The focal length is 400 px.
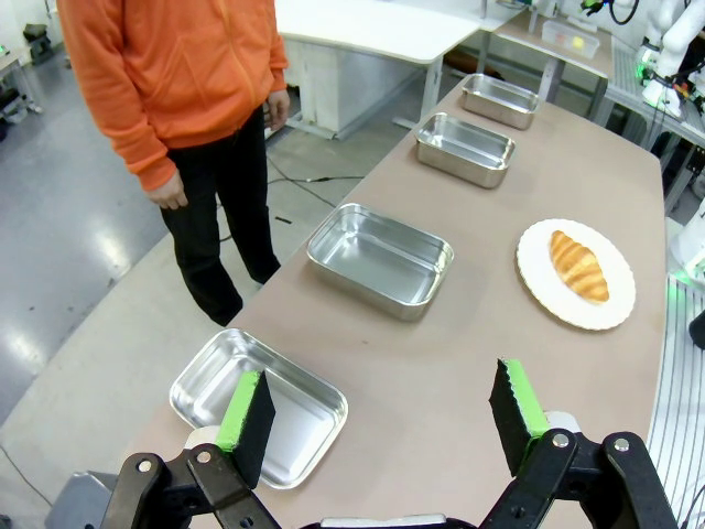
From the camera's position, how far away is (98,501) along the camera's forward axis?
701 mm

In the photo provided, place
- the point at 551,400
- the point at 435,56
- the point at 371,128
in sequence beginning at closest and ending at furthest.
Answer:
the point at 551,400
the point at 435,56
the point at 371,128

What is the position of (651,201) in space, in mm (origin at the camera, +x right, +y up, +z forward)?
(680, 157, 719)

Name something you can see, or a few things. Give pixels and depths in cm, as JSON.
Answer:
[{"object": "bread", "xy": [579, 266], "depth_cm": 55.1}]

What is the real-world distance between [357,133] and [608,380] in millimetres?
2074

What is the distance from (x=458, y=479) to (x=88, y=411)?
1.477m

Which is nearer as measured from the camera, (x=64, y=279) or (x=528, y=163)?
(x=528, y=163)

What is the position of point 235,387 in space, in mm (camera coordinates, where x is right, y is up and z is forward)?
(-144, -144, 464)

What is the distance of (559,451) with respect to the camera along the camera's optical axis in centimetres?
8.4

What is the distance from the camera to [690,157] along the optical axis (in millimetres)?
1408

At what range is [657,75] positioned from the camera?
1.200 m

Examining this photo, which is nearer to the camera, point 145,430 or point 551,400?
point 145,430

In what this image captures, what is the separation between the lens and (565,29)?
1.337 m

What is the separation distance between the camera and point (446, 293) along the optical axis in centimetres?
56.5

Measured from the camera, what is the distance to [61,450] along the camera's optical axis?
1.151 m

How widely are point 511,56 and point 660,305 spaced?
306.5cm

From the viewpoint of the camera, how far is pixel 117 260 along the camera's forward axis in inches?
66.57

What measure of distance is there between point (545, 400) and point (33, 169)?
3184 millimetres
